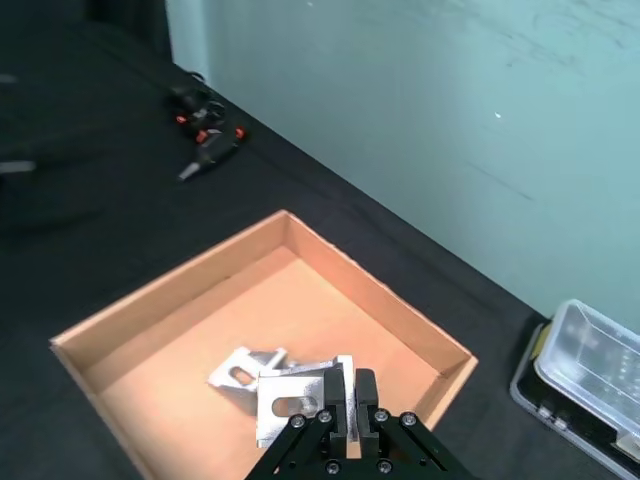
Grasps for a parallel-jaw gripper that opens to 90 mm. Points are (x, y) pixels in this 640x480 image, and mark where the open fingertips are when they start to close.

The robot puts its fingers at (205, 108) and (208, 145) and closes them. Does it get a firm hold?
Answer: No

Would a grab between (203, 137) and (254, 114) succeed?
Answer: No

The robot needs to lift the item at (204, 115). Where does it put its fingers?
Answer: [[177, 133], [238, 113]]

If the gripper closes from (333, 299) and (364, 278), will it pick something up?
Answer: Yes

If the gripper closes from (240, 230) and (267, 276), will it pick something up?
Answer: Yes

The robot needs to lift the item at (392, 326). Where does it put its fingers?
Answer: [[56, 418], [124, 383]]

